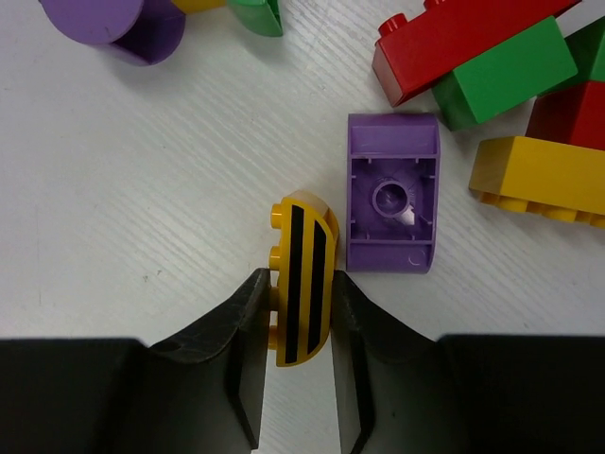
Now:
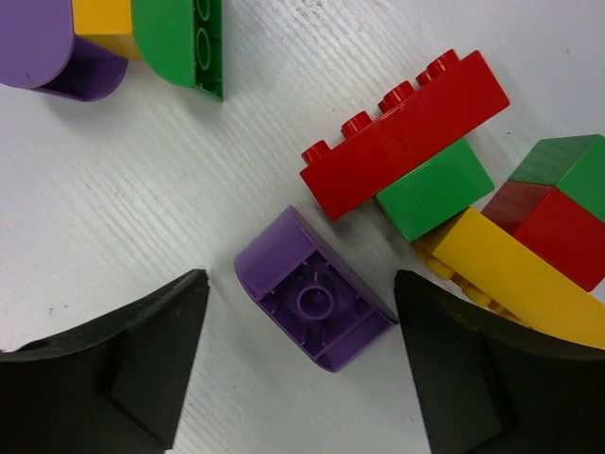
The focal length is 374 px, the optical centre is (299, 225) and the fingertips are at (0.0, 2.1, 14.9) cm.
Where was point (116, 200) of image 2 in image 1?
[195, 154]
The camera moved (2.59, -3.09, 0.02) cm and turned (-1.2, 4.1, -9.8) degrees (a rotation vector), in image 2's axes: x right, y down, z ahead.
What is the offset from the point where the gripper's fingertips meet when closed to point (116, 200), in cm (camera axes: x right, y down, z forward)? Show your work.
Match in image 1: (195, 154)
Lens distortion: small
Corrected for the turn = (195, 154) rotated by (1.2, -4.1, 9.8) degrees = (180, 125)
Shift in y = 125 - 200 = -75 px
Pixels from centre = 125 - 225 = -100 px
Depth = (focal length * move down - pixels from centre * move ahead) / shift = (374 * (-3.09) - (-100) * 0.02) / (-75) = (-1155.66 - (-2)) / (-75) = -1153.66 / (-75) = 15.4 cm
Right of the camera = (x - centre x) * depth / focal length = (116 - 299) * 15.4 / 374 = -7.5 cm
Down from the camera = (y - centre y) * depth / focal length = (200 - 225) * 15.4 / 374 = -1.0 cm
From the fingertips = (right, down, depth) - fingertips = (-7.5, -1.0, 15.4) - (0.0, 2.1, 14.9) = (-7.5, -3.1, 0.5) cm
Is that point where the fingertips would close? no
